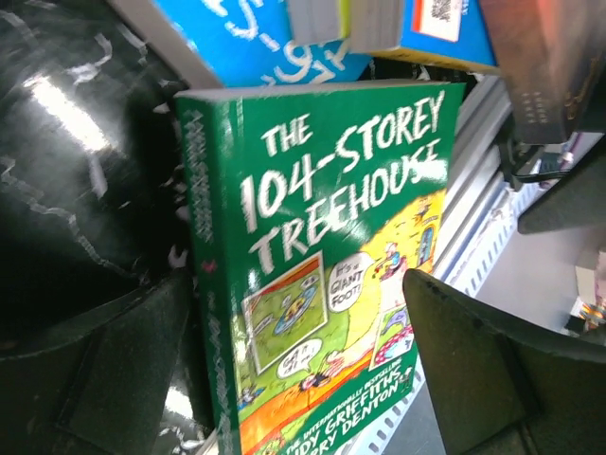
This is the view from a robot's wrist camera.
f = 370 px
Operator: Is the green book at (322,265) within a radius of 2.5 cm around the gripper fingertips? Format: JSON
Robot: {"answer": true}
